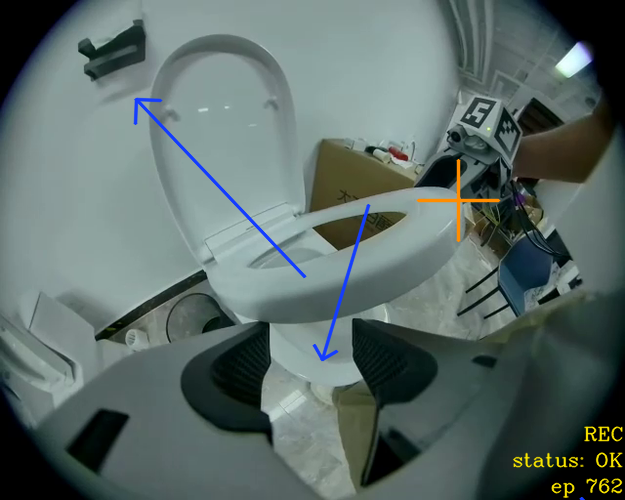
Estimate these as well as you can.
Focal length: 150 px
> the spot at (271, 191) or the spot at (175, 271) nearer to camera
spot at (271, 191)
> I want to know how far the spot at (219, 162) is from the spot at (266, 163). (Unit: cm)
14.3
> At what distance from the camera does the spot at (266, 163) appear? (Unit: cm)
39.9
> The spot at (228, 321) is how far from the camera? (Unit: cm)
64.6
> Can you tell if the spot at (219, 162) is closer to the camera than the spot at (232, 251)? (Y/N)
Y
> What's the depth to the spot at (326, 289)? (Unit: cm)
7.5
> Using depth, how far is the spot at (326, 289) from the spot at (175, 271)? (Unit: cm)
92.0
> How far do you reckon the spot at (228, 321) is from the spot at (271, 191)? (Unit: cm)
64.5
